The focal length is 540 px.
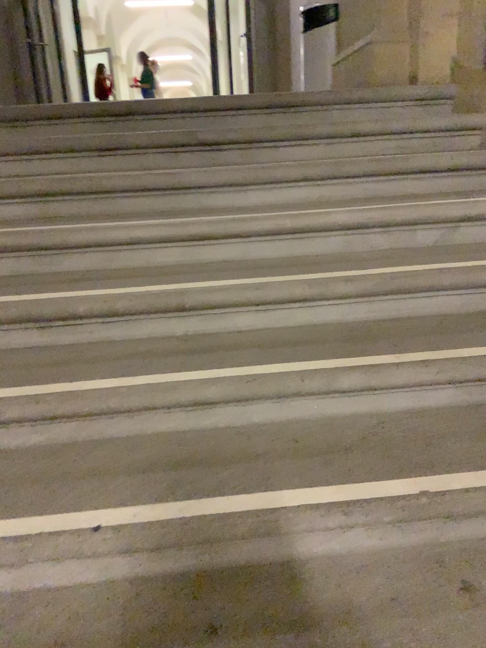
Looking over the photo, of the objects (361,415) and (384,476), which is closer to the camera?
(384,476)

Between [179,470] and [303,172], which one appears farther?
[303,172]

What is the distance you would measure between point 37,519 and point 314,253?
1157 mm

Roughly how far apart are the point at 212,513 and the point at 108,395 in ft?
1.34

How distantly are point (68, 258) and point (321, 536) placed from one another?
1207mm

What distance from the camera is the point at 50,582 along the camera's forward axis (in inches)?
43.5

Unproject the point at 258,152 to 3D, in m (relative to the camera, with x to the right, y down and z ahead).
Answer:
(0.07, -0.70, 2.29)

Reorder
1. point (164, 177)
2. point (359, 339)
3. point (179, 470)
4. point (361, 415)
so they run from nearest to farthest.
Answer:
point (179, 470) < point (361, 415) < point (359, 339) < point (164, 177)

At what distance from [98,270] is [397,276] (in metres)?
0.95

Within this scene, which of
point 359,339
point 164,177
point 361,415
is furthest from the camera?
point 164,177

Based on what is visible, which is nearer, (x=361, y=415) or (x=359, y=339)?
(x=361, y=415)

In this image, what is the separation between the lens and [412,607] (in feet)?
3.35

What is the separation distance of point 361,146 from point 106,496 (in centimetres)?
184

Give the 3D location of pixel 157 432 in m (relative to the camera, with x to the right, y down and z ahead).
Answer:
(-0.21, 0.29, 1.36)

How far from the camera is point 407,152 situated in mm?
2326

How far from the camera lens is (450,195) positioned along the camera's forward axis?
2.13 metres

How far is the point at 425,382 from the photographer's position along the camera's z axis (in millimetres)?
1391

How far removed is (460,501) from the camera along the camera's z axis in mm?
1138

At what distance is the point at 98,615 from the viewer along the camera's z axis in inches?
41.0

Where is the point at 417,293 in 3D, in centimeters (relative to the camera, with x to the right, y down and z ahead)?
(55, -7, 167)

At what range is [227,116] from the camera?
2.49 meters

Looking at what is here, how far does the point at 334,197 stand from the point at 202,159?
57cm

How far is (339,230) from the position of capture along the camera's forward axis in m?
1.91
